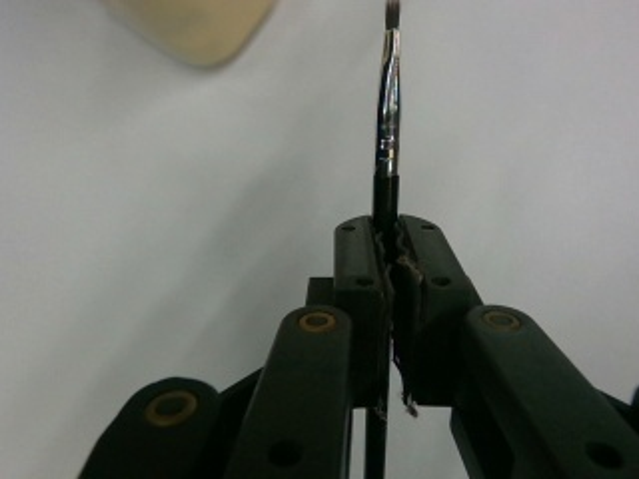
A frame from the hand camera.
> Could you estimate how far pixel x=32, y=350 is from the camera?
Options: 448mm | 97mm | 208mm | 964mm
208mm
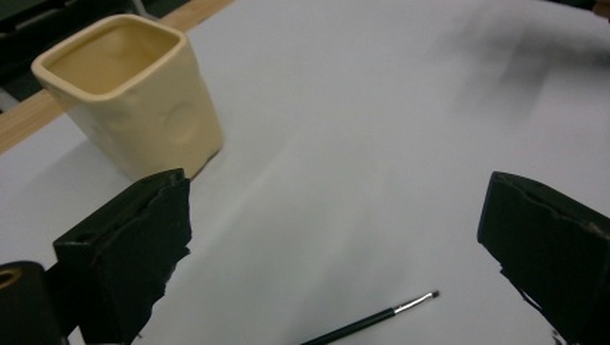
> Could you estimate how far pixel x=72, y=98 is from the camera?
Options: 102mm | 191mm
191mm
